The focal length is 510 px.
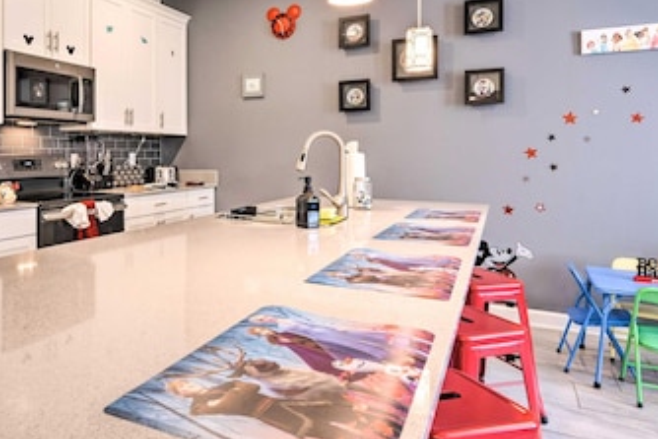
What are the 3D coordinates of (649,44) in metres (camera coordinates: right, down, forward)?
(1.89, -1.11, 3.57)

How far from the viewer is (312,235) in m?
1.94

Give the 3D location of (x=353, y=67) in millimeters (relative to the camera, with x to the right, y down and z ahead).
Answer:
(159, -1211, 4096)

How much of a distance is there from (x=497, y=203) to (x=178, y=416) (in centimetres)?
360

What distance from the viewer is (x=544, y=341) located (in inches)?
148

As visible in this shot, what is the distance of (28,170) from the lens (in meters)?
3.23

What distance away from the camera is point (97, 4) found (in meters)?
3.34

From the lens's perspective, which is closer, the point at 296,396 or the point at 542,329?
the point at 296,396

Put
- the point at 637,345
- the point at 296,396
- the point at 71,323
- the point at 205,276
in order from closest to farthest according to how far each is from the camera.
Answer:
1. the point at 296,396
2. the point at 71,323
3. the point at 205,276
4. the point at 637,345

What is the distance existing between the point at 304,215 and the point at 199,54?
302cm

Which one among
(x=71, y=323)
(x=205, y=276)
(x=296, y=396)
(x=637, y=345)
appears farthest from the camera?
(x=637, y=345)

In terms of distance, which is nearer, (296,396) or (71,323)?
(296,396)

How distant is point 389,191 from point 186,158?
1.89m

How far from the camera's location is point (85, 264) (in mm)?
1267

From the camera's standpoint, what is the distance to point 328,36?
162 inches

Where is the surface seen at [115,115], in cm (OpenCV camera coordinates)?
(-166, -80, 366)

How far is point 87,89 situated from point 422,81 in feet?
8.04

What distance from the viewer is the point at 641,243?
3.78 metres

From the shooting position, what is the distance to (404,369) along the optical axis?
2.61 feet

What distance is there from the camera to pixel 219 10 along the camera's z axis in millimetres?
4358

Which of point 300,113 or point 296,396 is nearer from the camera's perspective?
point 296,396

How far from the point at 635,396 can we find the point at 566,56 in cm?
205

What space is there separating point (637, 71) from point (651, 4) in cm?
41
